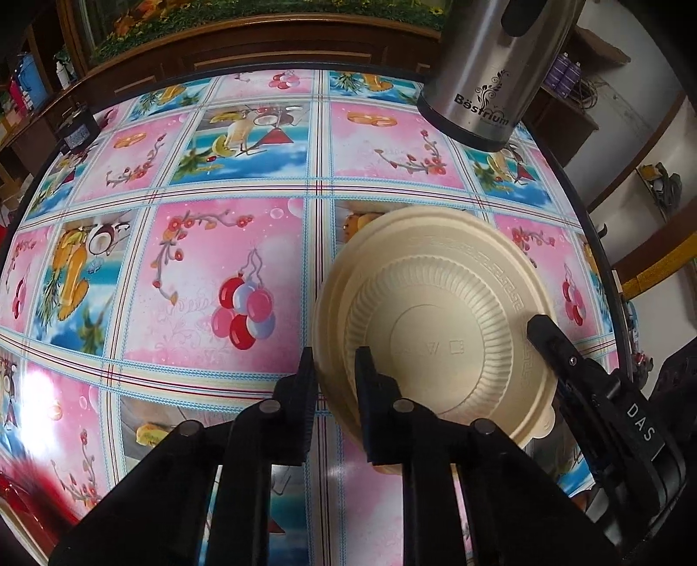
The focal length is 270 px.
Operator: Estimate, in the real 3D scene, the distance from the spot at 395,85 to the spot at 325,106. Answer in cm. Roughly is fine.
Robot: 13
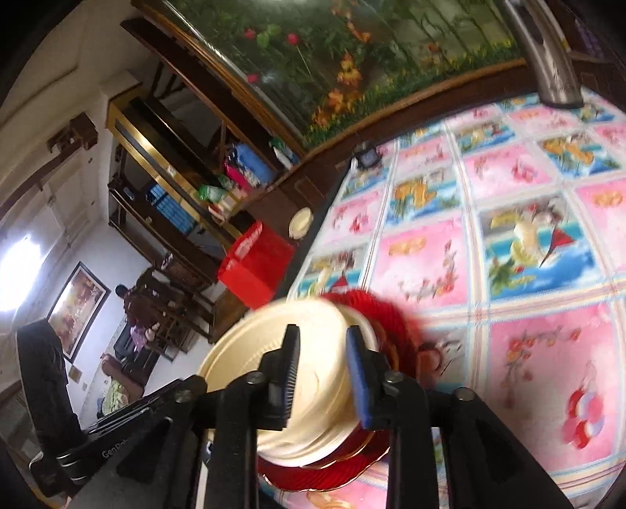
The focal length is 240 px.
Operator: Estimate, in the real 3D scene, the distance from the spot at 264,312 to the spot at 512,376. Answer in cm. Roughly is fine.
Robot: 23
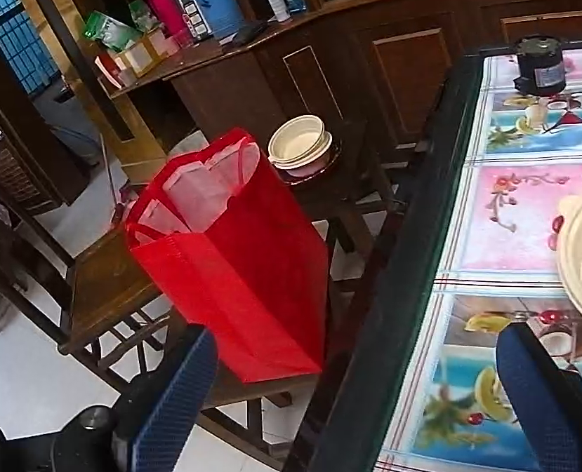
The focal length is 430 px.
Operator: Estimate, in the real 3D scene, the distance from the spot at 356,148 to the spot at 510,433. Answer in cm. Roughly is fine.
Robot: 88
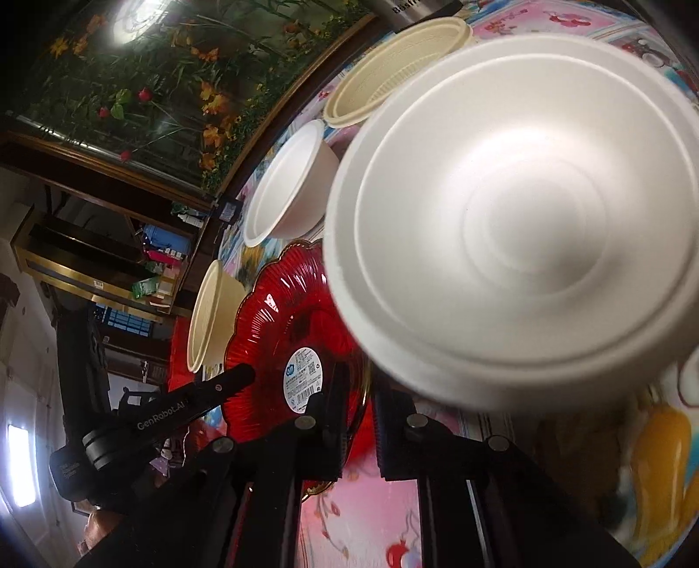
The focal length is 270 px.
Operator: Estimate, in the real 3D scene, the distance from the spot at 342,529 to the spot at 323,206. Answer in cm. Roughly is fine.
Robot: 23
